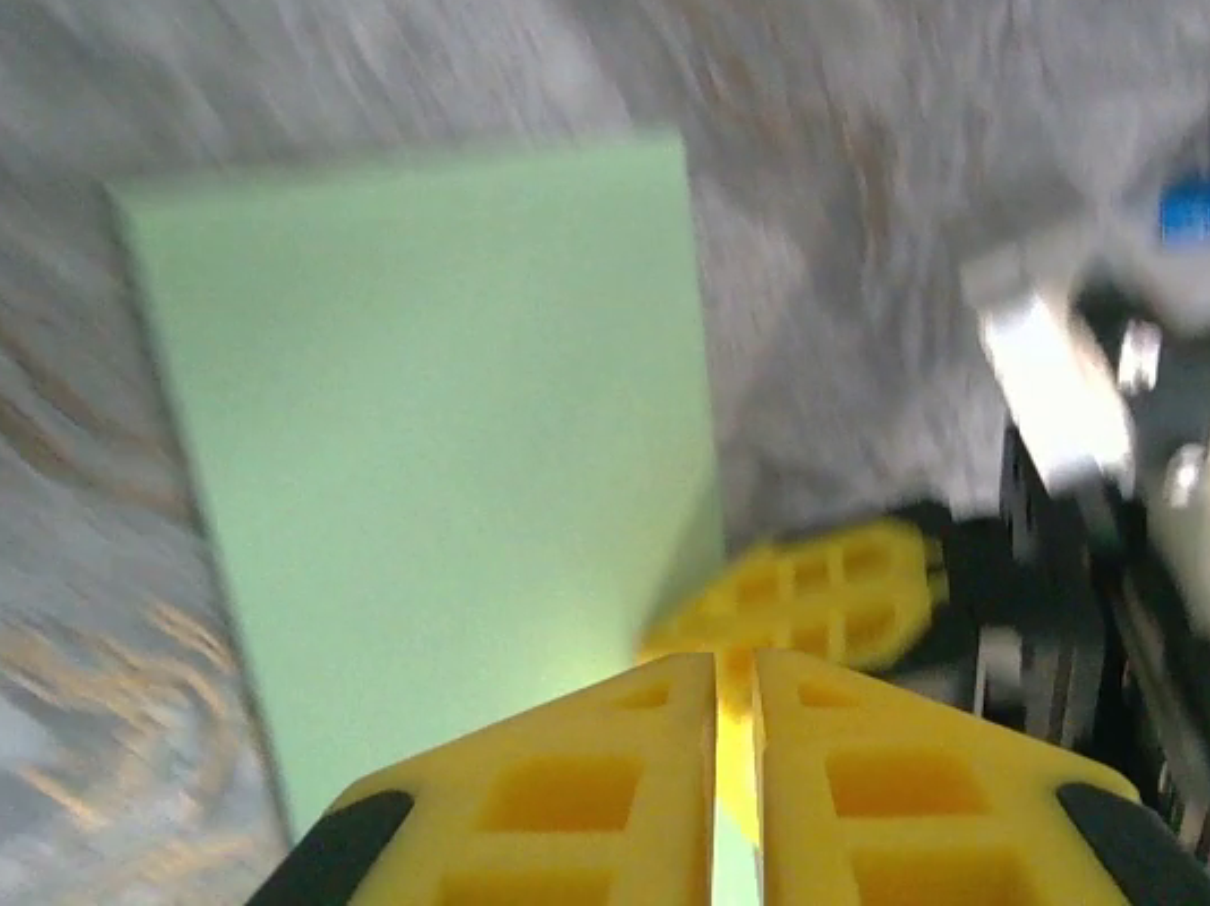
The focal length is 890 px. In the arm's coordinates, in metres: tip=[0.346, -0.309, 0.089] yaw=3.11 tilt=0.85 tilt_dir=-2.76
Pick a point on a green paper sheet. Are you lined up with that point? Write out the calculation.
Green paper sheet: at (436, 361)
Where the gripper would land if it went straight down: (400, 537)
Gap right in the image ≈ 0.007 m
Gap up in the image ≈ 0.028 m
Image right, in the arm's axes = (cos(yaw), sin(yaw)) = (cos(3.11), sin(3.11)) = (-1.000, 0.032)
Image up, in the arm's axes = (-sin(yaw), cos(yaw)) = (-0.032, -1.000)
Move = gap right · image right + gap up · image up = 0.007 · (-1.000, 0.032) + 0.028 · (-0.032, -1.000) = (-0.008, -0.028) m
New position = tip + move = (0.346, -0.309) + (-0.008, -0.028) = (0.338, -0.337) m
Distance to move = √((-0.008)² + (-0.028)²) = 0.029 m
Lined up (within 0.02 m)? 0.029 ≥ 0.02, so no
